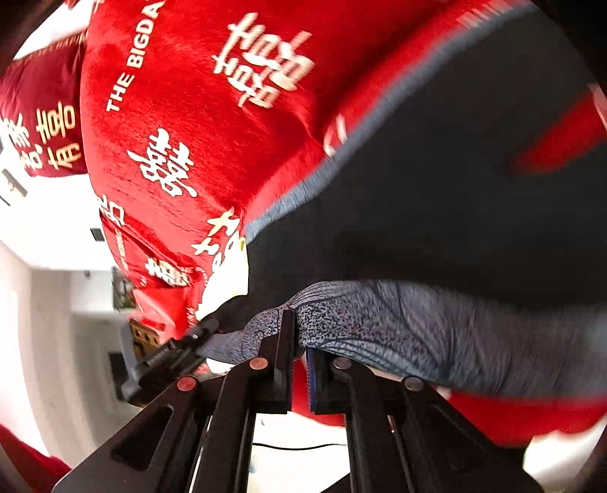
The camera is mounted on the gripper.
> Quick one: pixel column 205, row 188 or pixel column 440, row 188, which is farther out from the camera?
pixel column 205, row 188
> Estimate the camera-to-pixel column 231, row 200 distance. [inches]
21.8 in
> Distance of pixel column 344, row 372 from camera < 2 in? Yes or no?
no
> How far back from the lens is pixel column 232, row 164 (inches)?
17.3 in
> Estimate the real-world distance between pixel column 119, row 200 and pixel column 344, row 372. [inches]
31.0 in
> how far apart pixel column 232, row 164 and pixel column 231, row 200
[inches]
5.0 in
